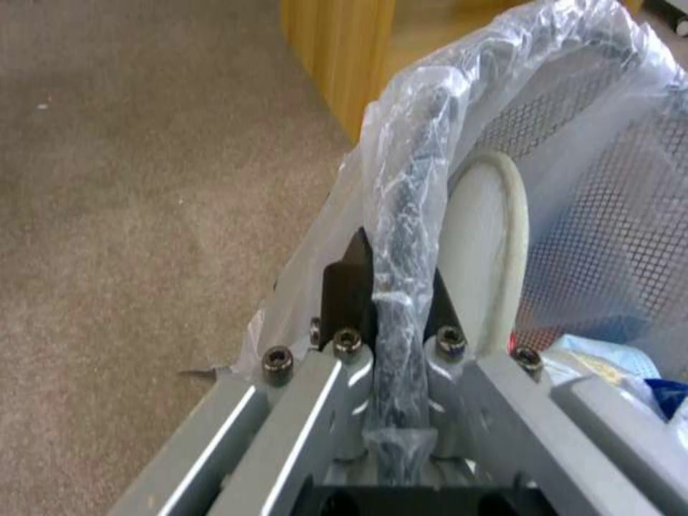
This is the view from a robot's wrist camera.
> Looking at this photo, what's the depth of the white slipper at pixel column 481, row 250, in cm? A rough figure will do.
15 cm
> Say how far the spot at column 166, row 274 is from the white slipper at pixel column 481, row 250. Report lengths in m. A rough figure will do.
0.42 m
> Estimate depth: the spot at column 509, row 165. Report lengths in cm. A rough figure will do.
15 cm
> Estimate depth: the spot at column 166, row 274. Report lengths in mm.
451 mm
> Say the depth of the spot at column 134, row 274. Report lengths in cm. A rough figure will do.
44 cm
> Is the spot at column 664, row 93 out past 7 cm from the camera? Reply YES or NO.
YES
